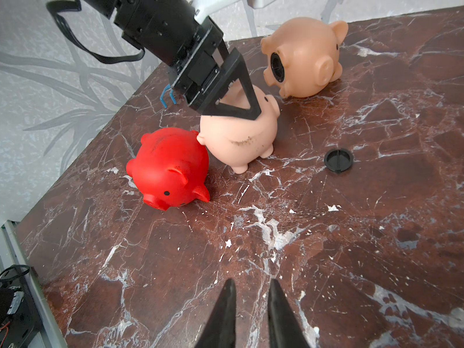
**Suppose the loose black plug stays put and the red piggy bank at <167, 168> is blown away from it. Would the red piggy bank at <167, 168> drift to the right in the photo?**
No.

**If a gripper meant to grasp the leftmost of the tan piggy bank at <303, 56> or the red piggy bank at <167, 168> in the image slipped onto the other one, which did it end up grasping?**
The tan piggy bank.

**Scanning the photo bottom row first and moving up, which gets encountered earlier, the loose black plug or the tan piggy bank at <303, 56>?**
The loose black plug.

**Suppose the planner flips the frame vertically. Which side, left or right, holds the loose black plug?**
Right.

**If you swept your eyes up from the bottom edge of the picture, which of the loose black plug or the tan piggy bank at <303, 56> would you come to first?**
The loose black plug.

